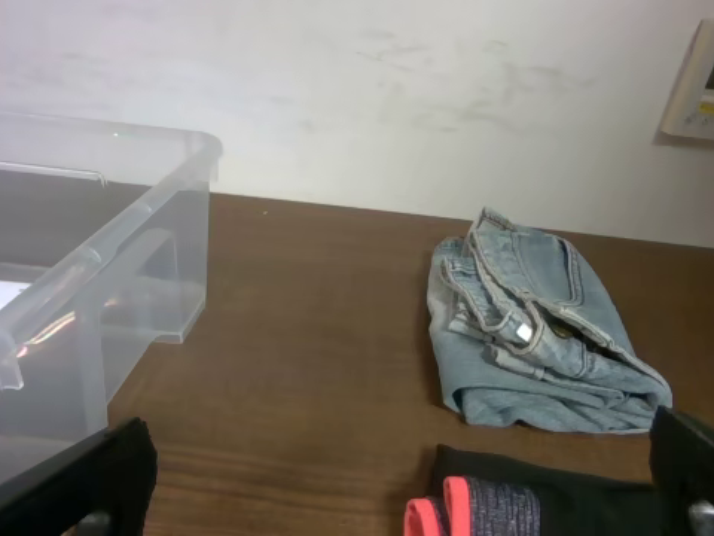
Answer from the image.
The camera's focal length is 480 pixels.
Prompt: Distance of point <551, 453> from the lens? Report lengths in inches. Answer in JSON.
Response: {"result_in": 12.1}

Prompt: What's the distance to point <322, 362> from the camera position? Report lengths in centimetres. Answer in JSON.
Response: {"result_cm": 36.6}

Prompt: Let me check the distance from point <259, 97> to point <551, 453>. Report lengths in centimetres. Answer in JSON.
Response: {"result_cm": 47.8}

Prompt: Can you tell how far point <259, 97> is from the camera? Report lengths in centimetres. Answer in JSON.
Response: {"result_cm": 56.9}

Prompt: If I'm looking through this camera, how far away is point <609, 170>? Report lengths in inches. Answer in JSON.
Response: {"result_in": 23.0}

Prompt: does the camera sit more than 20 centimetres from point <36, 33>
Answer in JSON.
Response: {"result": true}

